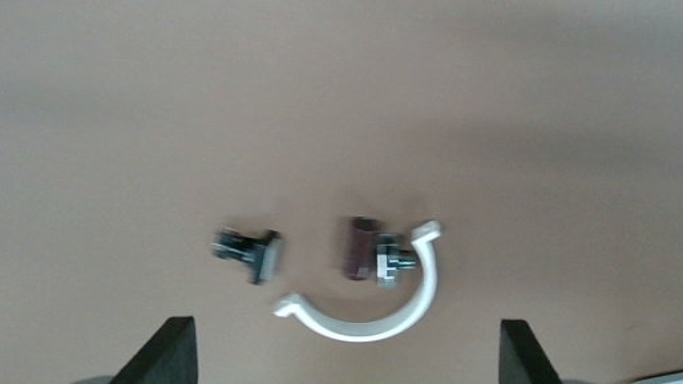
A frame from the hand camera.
Still short of the curved clip after the jaws advance 0.16m straight ahead? Answer yes or no. yes
Does the curved clip lie on the left-hand or right-hand side of the gripper? left
